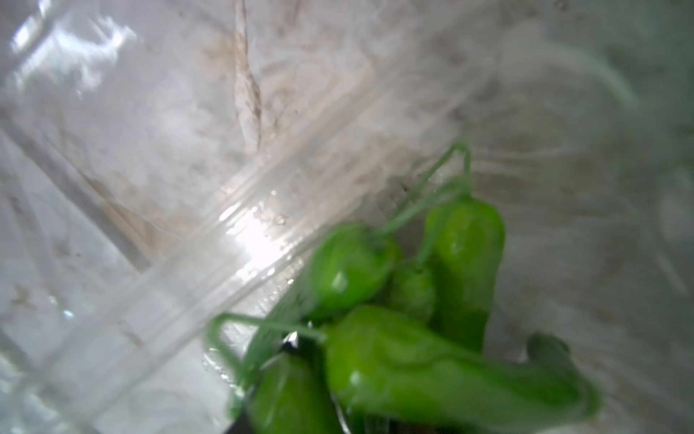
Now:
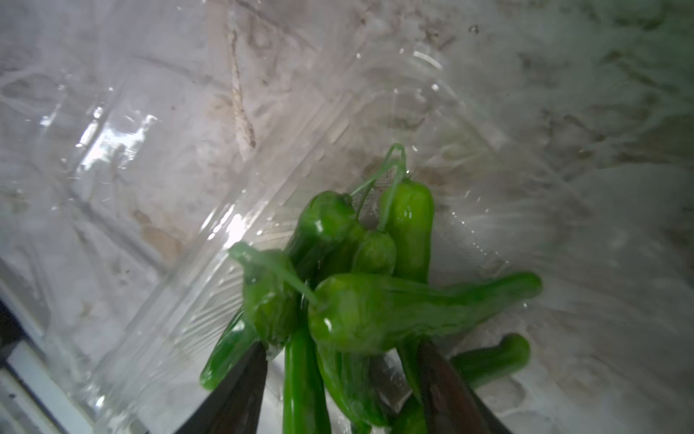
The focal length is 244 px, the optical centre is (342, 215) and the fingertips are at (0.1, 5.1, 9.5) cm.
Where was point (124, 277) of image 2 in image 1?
[75, 263]
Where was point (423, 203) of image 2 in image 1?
[490, 231]
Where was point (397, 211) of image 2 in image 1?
[447, 238]
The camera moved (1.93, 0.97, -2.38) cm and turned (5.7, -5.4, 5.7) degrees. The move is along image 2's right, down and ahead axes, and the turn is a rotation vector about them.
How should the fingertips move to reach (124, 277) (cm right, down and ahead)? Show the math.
Same point in image 1: (75, 263)
Lens distortion: small
Without the rotation = (75, 263) rotated by (-5.7, 5.4, -5.7) degrees = (121, 307)
Disparity in y = 307 - 277 = 30 px
Pixels from centre = 307 - 215 = 92 px
Depth = (focal length · move down - pixels from centre · move ahead) / disparity = (244 · 0.97 - 92 · (-2.38)) / 30 = (236.68 - (-218.96)) / 30 = 455.64 / 30 = 15.2 cm
Right of the camera ≈ -13.6 cm
Down from the camera ≈ 3.6 cm
From the fingertips = (right, down, depth) - fingertips = (-13.6, 3.6, 15.2) - (0.1, 5.1, 9.5) = (-13.7, -1.5, 5.7) cm
Between the fingers? no
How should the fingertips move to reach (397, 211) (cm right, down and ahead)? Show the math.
Same point in image 1: (447, 238)
Lens distortion: small
Without the rotation = (447, 238) rotated by (-5.7, 5.4, -5.7) degrees = (480, 252)
Disparity in x = 480 - 397 = 83 px
Pixels from centre = 480 - 342 = 138 px
Depth = (focal length · move right - pixels from centre · move ahead) / disparity = (244 · 1.93 - 138 · (-2.38)) / 83 = (470.92 - (-328.44)) / 83 = 799.36 / 83 = 9.6 cm
Right of the camera = (x - centre x) · depth / focal length = (397 - 342) · 9.6 / 244 = 2.2 cm
Down from the camera = (y - centre y) · depth / focal length = (211 - 215) · 9.6 / 244 = -0.2 cm
From the fingertips = (right, down, depth) - fingertips = (2.2, -0.2, 9.6) - (0.1, 5.1, 9.5) = (2.1, -5.3, 0.1) cm
Between the fingers? no
